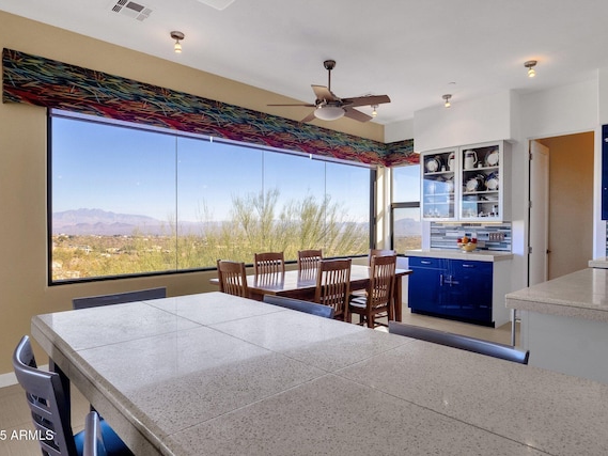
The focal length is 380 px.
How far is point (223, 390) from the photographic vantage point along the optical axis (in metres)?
0.90

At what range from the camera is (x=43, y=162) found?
10.8 ft

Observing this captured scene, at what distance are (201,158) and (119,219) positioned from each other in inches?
44.4

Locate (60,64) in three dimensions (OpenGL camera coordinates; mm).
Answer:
(-2033, 1367, -3282)

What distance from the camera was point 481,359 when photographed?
1071mm

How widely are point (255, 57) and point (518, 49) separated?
2524 millimetres

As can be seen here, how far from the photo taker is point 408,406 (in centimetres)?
80

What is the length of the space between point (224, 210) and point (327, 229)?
1.77 meters

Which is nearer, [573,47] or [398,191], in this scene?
[573,47]

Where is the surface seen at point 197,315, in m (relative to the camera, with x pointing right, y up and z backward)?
(-0.46, -0.38, -1.67)

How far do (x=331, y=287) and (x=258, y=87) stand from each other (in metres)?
2.70

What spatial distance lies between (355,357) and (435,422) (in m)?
0.39

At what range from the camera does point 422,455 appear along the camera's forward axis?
622mm

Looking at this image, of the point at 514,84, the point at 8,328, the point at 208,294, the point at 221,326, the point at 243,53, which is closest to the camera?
the point at 221,326

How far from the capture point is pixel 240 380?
953 millimetres

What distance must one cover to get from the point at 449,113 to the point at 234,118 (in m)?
2.92

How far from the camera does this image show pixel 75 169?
11.8 feet

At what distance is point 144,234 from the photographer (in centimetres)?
401

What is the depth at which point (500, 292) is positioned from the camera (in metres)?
4.69

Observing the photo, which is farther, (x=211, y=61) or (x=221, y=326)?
(x=211, y=61)

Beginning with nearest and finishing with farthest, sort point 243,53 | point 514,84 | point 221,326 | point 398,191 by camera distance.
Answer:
point 221,326 → point 243,53 → point 514,84 → point 398,191

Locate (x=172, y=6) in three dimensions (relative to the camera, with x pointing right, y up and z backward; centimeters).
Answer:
(-99, 167, -293)

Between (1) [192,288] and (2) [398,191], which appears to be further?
(2) [398,191]
